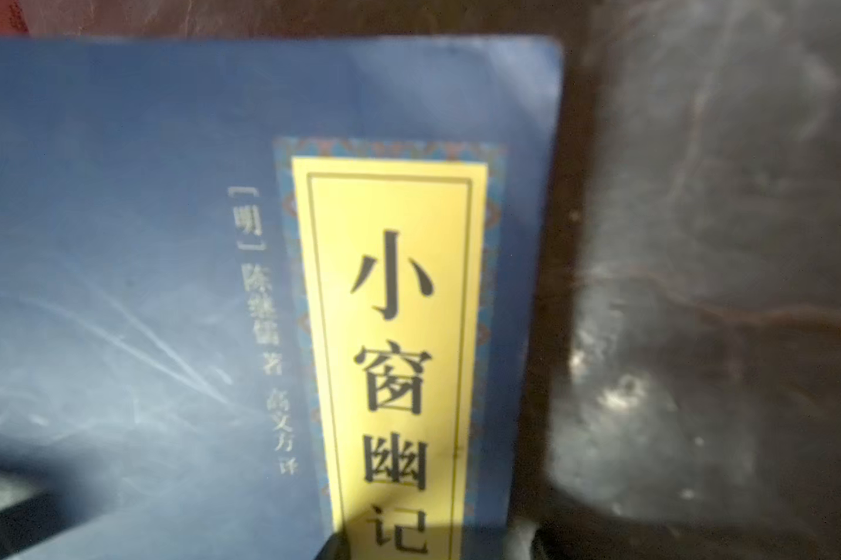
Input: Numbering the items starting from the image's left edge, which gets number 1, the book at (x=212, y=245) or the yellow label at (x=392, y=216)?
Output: the book
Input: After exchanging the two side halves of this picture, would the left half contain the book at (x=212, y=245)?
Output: no
